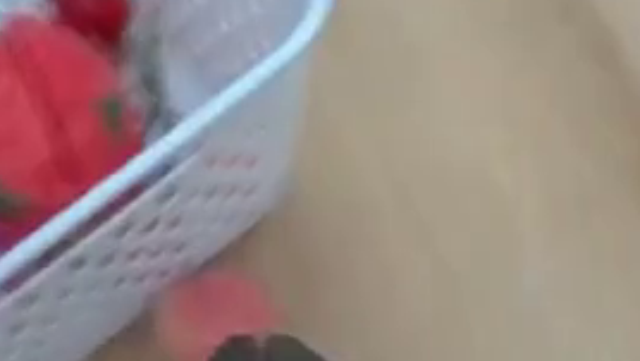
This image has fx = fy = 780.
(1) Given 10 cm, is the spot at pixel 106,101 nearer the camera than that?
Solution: no
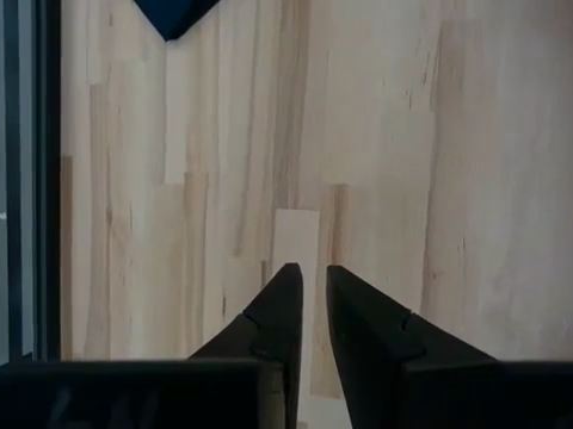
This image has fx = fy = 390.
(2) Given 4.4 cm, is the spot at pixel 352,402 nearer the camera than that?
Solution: no
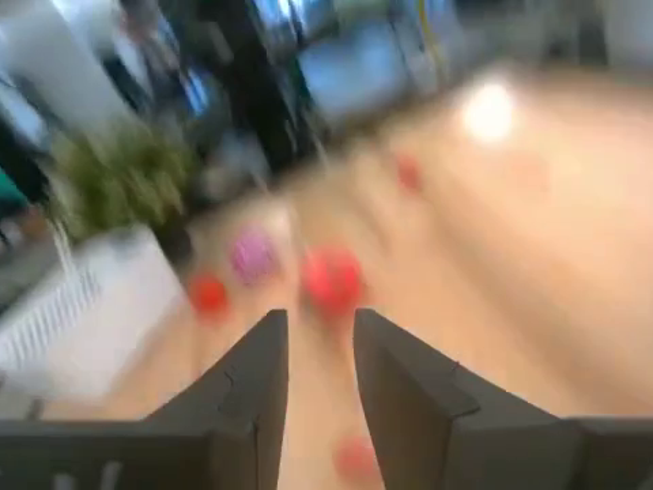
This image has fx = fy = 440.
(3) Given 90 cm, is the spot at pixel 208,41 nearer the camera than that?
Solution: yes
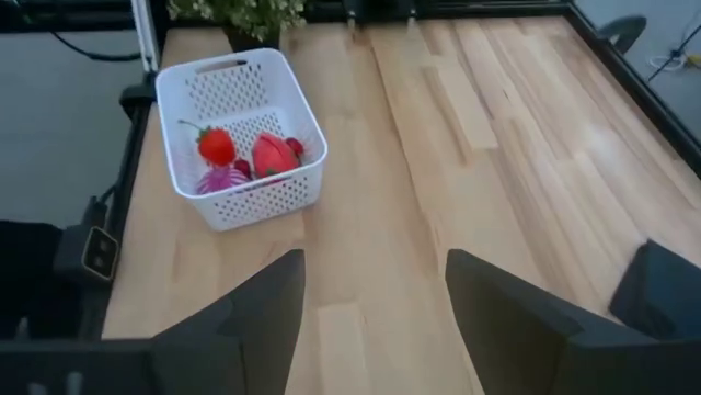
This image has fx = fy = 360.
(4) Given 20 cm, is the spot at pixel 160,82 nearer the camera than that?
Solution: no
